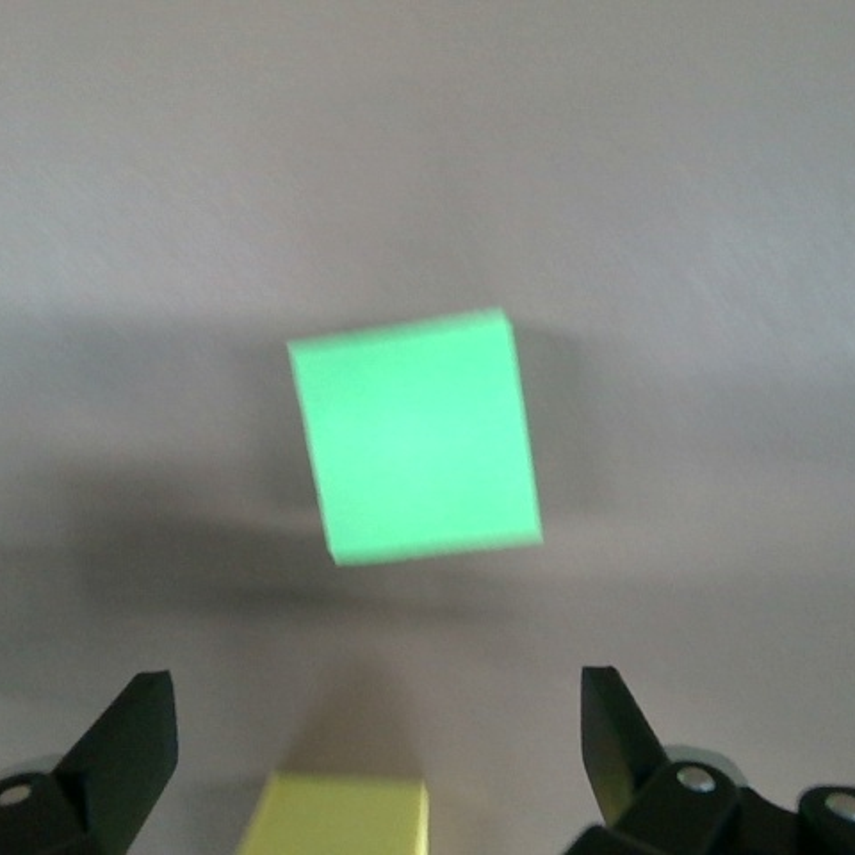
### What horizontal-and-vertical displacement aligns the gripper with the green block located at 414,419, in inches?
0.3 inches right and 2.3 inches up.

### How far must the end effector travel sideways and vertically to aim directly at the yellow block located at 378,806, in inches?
0.2 inches left and 3.7 inches down to line up with the yellow block located at 378,806.

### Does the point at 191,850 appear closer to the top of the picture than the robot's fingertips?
No.

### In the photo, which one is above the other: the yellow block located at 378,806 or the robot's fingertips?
The robot's fingertips appear above the yellow block located at 378,806 in the photo.

